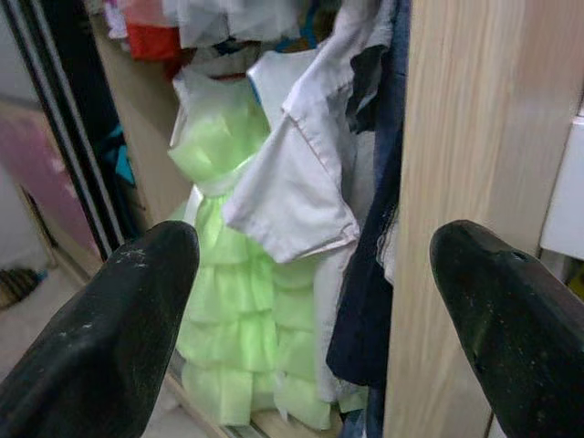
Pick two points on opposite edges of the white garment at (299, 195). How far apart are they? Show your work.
Physical size ≈ 13.3 cm
Edges: (234, 190), (344, 200)
Size in the image = sqrt((344 - 234)^2 + (200 - 190)^2) = 110 px
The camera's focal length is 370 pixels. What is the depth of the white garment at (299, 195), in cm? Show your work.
Depth = focal length * physical size / size in the image = 370 * 13.3 / 110 = 44.7 cm
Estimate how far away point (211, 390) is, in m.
0.66
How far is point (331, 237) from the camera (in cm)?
42.5
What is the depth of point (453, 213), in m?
0.18
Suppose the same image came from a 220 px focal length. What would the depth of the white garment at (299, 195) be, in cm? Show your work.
Depth = focal length * physical size / size in the image = 220 * 13.3 / 110 = 26.6 cm
